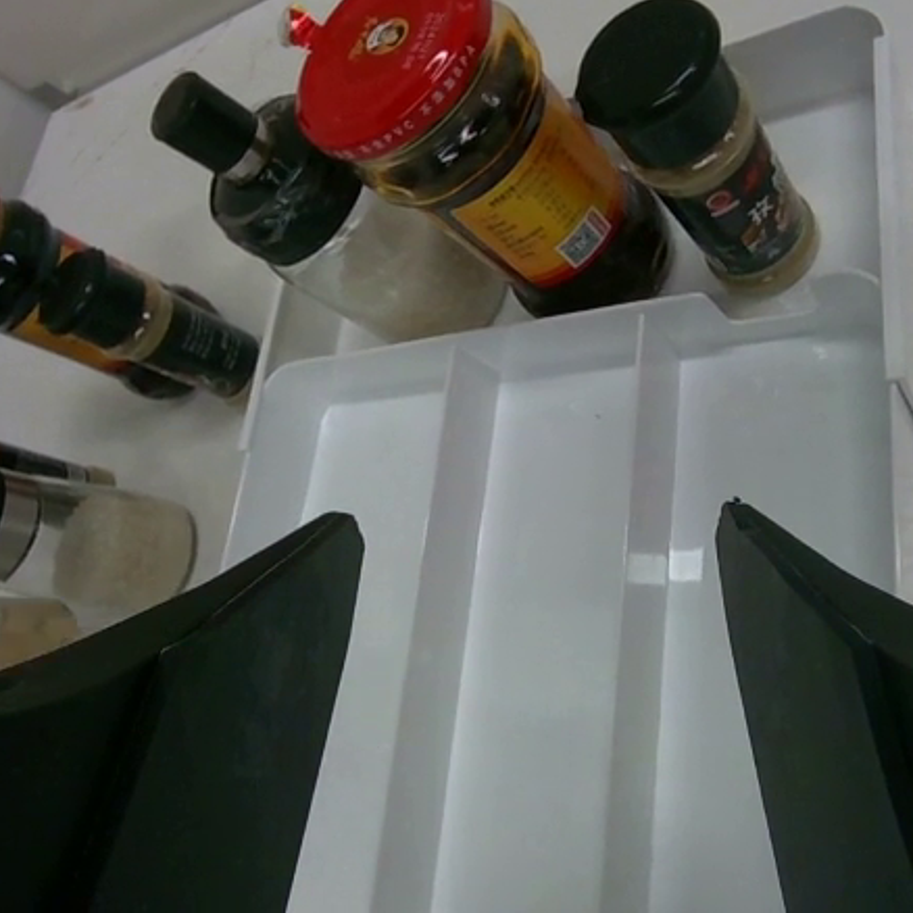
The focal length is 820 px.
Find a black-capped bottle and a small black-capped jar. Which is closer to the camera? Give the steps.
Black-capped bottle: at (105, 303), depth ≈ 34.7 cm
Small black-capped jar: at (659, 88), depth ≈ 20.9 cm
Comparison: 20.9 < 34.7
Closer to the camera: small black-capped jar
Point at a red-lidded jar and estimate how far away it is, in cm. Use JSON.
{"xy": [424, 88], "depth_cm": 21.0}
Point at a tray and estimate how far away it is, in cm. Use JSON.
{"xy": [540, 751], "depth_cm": 27.6}
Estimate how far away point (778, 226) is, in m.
0.264
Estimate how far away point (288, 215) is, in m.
0.275
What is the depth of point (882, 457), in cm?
25.0
